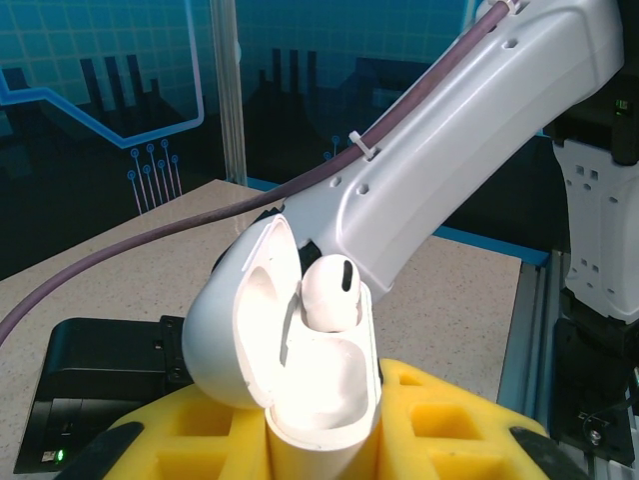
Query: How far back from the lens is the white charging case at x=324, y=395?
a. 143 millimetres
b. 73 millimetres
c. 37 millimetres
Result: b.
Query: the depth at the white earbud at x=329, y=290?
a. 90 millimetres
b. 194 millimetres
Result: a.
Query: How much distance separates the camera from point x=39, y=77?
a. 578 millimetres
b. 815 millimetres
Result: a.
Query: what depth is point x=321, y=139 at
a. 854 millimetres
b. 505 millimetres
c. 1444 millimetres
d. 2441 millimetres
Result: a.
